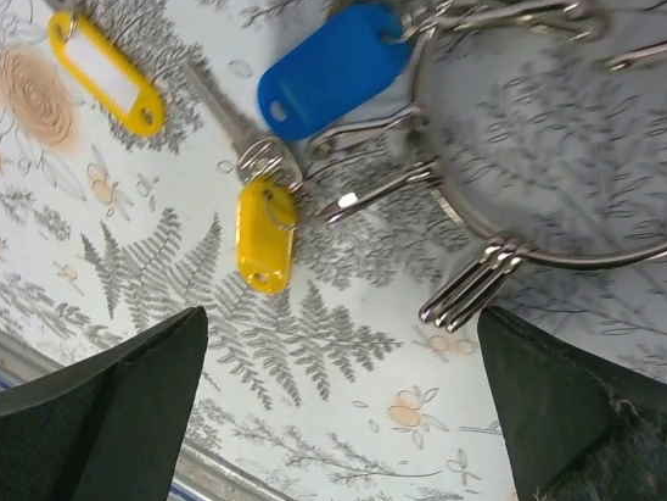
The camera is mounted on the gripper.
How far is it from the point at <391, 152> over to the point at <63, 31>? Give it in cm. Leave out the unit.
12

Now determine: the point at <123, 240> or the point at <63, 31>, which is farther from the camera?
point at <123, 240>

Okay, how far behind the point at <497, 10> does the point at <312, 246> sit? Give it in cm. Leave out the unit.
6

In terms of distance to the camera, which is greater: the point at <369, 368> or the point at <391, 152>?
point at <369, 368>

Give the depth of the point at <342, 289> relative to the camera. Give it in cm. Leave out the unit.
17

